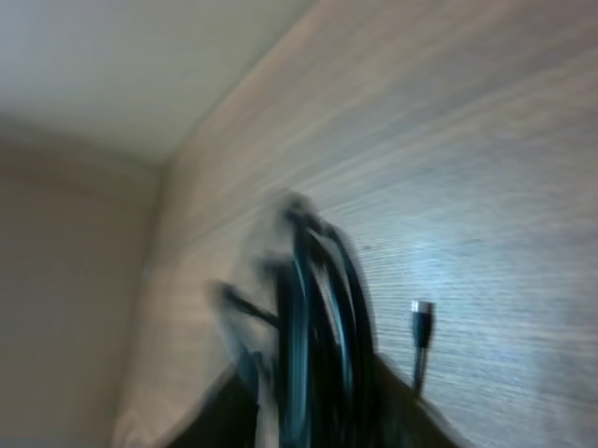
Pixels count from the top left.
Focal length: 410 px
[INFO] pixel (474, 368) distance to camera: 216 mm.
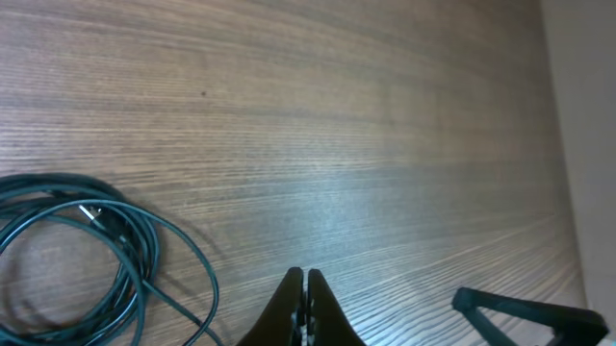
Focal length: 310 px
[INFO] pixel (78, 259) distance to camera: 184 mm.
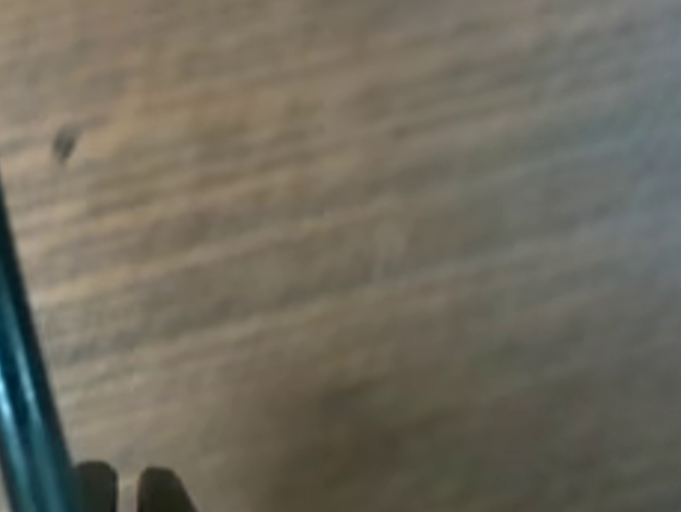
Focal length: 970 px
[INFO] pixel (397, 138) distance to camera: 133 mm.
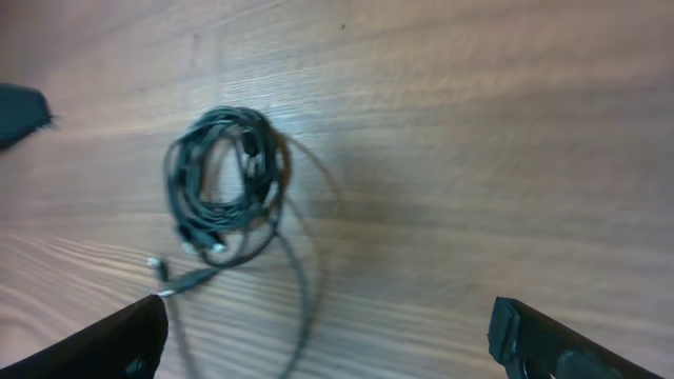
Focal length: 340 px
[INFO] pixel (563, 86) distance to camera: 185 mm.
